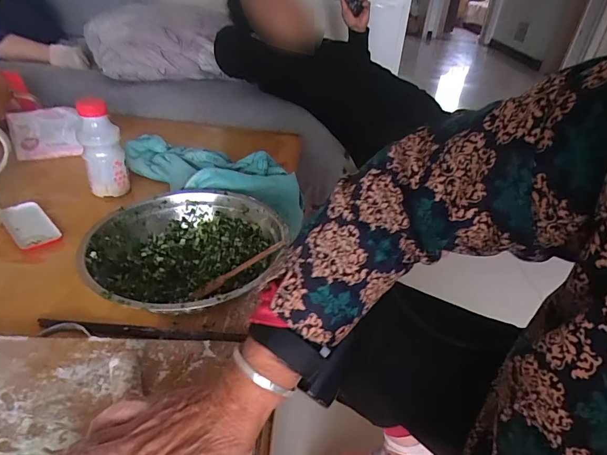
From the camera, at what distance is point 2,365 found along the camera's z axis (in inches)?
16.16

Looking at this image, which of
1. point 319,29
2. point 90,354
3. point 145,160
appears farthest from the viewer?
point 319,29

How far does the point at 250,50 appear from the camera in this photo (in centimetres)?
108.6

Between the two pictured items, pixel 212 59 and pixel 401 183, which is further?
pixel 212 59

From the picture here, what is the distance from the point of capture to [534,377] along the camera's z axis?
217mm

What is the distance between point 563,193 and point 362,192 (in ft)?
0.46

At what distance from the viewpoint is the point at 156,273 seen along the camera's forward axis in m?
0.52

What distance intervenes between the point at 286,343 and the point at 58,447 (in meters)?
0.22

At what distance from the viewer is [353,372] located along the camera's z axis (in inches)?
19.09

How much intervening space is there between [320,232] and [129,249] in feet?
1.14

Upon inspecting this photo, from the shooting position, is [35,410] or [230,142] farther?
[230,142]

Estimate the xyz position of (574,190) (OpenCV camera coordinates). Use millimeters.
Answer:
(136, -19, 186)

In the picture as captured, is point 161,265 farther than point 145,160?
No

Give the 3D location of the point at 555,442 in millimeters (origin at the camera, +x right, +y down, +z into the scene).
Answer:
(141, 120, 208)

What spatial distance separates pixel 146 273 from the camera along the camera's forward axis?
0.52 metres

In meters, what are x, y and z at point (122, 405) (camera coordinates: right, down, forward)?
(-0.147, 0.146, 0.338)

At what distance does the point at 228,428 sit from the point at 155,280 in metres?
0.26

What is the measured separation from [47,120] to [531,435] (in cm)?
88.6

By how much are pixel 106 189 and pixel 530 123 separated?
0.67 metres

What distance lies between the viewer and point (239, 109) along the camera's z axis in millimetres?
1190

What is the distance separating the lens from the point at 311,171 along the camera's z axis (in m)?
1.13

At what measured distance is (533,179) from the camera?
20.5cm

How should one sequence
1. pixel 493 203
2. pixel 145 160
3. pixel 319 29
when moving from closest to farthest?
pixel 493 203 → pixel 145 160 → pixel 319 29
